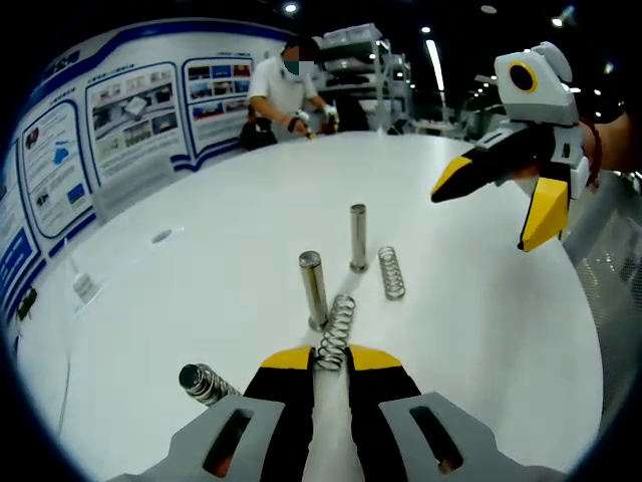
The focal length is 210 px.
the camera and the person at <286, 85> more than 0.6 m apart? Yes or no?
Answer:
yes
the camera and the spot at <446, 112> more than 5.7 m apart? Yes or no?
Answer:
no
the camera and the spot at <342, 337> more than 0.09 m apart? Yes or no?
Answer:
yes
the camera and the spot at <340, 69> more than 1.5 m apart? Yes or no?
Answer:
yes
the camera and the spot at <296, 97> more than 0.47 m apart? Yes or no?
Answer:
yes
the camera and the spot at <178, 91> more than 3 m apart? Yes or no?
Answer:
no
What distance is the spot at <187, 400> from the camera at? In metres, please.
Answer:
about 0.09 m
